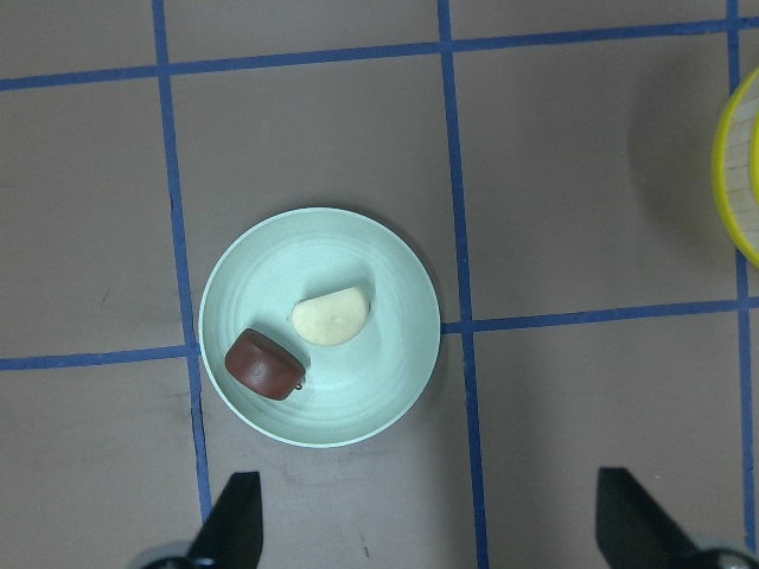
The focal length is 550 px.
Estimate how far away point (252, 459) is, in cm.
48.9
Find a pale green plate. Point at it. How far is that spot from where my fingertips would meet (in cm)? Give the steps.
Where the fingertips would meet: pixel (425, 483), depth: about 16.0 cm
Pale green plate: pixel (304, 254), depth: about 47.4 cm
Ahead = object depth - fingertip depth = 47.4 - 16.0 = 31.4 cm
Right of the fingertips: about -8.1 cm
Down from the fingertips: about -8.4 cm
Distance = sqrt(ahead^2 + right^2 + down^2) = sqrt(31.4^2 + (-8.1)^2 + (-8.4)^2) = 33.5 cm
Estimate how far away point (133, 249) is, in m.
0.477
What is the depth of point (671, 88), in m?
0.469
